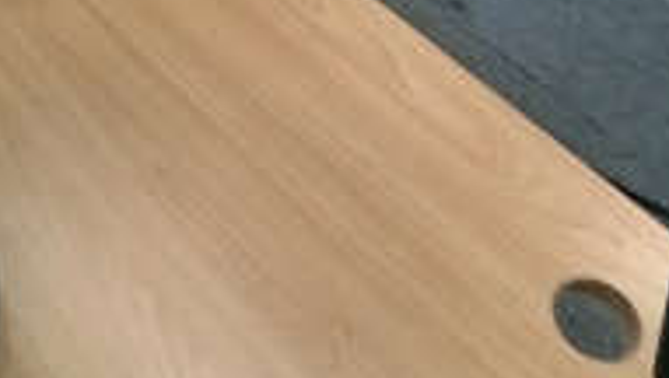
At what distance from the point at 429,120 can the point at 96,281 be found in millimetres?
233

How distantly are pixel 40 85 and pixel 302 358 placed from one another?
0.766 feet

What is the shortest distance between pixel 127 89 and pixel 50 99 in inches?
1.88

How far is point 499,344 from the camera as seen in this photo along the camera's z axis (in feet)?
1.373

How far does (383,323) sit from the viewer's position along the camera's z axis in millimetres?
411

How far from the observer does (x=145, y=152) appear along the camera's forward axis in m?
0.443

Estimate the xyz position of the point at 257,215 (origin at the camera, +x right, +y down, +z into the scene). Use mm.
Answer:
(-45, 15, 433)

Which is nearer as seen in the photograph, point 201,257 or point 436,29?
point 201,257

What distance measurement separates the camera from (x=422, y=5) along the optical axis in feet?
4.943

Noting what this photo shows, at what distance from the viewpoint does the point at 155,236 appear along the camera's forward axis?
1.353 ft

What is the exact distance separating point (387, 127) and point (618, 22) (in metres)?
1.239

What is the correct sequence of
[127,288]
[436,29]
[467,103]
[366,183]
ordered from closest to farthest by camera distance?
[127,288]
[366,183]
[467,103]
[436,29]

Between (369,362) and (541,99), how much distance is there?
1.102 metres

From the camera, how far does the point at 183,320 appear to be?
389 mm

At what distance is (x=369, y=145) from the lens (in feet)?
1.567

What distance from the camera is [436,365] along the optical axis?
40.4cm

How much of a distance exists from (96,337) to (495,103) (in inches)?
11.72

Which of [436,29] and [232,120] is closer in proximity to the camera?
[232,120]

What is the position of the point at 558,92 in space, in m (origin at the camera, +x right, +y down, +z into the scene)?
(0.396, -0.173, 1.435)

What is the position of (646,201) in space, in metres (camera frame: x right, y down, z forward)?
(0.503, 0.021, 1.324)

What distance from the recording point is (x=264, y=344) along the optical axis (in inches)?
15.37

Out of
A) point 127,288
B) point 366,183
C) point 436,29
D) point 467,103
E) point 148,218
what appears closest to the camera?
point 127,288

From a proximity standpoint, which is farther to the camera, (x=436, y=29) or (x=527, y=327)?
(x=436, y=29)
